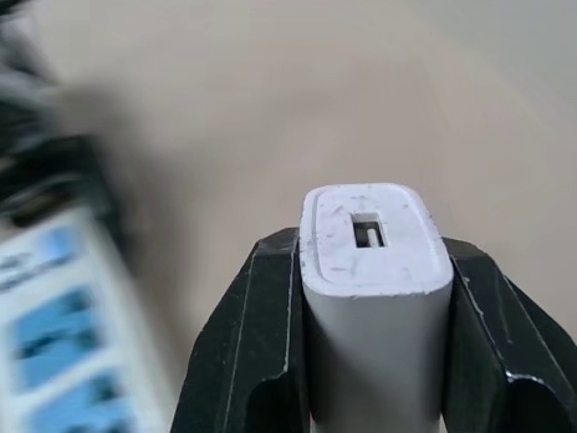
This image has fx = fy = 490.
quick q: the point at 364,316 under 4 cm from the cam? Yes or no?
No.

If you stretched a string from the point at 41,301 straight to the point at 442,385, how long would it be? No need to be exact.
18 cm.

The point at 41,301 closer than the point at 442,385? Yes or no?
No.

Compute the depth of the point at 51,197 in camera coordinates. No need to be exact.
25 cm.

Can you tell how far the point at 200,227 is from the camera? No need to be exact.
25 cm.

